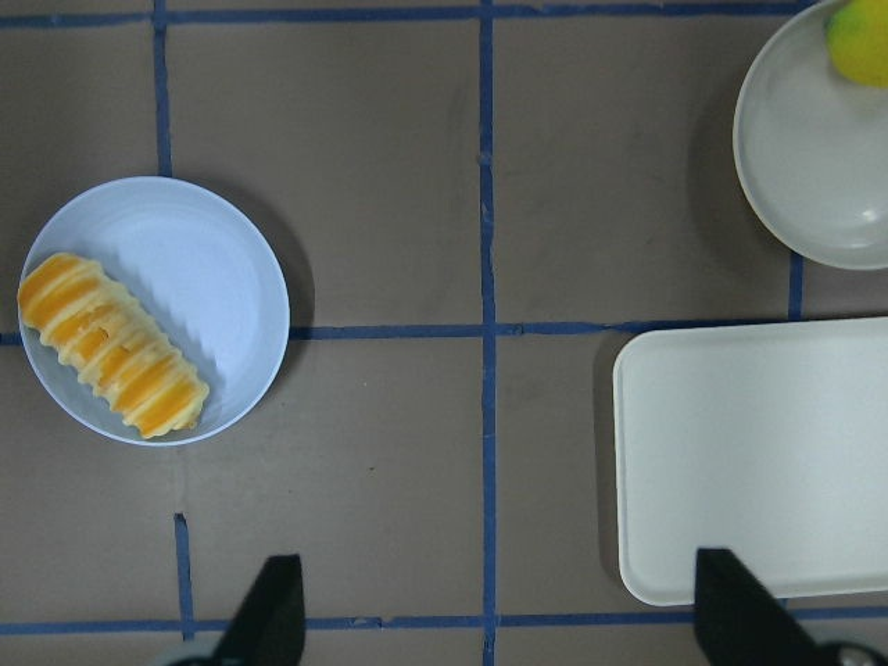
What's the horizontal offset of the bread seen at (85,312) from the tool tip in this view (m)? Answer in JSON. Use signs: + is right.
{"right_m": -0.270}
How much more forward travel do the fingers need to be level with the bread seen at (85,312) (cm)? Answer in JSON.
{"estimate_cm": 30.1}
